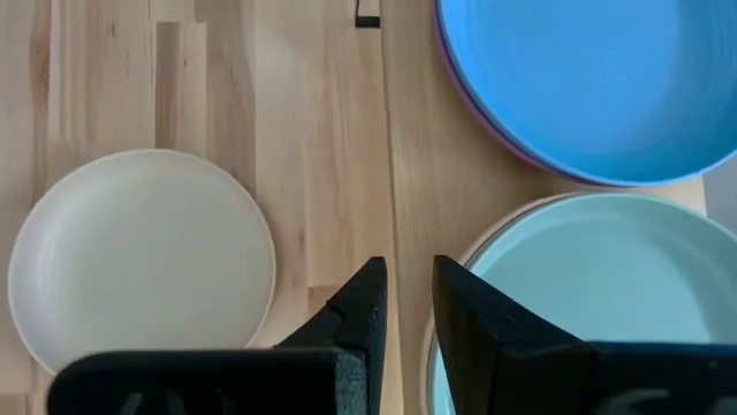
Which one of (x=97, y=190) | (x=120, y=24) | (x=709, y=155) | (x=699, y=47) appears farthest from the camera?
(x=120, y=24)

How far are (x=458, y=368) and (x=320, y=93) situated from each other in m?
0.320

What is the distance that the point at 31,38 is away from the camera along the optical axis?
0.328 metres

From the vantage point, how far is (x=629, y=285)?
200 millimetres

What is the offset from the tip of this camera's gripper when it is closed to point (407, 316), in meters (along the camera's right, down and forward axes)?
(0.006, 0.040, 0.094)

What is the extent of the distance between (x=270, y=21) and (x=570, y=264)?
334 millimetres

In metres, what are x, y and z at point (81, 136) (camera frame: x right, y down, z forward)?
(-0.261, -0.064, 0.326)

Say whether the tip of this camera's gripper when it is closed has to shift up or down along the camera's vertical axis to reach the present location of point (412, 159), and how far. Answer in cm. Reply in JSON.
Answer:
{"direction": "up", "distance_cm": 4.6}

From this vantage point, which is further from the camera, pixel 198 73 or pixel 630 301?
pixel 198 73

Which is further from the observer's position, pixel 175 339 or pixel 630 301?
pixel 175 339

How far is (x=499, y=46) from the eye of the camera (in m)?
0.206

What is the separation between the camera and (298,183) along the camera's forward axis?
0.347 m

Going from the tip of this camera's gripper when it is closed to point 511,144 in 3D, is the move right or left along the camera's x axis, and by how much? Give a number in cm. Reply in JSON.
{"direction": "right", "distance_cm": 5.6}

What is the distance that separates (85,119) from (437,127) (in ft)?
1.037

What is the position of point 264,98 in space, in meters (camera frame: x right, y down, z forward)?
(-0.105, -0.104, 0.350)

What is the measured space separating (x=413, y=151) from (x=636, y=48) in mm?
143

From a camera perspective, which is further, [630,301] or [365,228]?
[365,228]

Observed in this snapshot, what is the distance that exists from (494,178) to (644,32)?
12.3 cm

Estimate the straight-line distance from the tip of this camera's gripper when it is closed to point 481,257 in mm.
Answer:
75

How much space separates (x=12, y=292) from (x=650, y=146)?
1.469 ft

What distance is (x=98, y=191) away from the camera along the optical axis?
0.309 m

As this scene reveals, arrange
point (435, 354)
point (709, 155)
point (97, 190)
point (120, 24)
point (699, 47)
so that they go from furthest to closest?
1. point (120, 24)
2. point (97, 190)
3. point (699, 47)
4. point (709, 155)
5. point (435, 354)

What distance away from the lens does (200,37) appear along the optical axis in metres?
0.347

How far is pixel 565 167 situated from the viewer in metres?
0.175

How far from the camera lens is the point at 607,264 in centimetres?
19.9

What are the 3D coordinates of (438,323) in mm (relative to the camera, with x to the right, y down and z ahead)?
(16, 29, 96)

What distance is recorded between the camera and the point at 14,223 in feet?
1.029
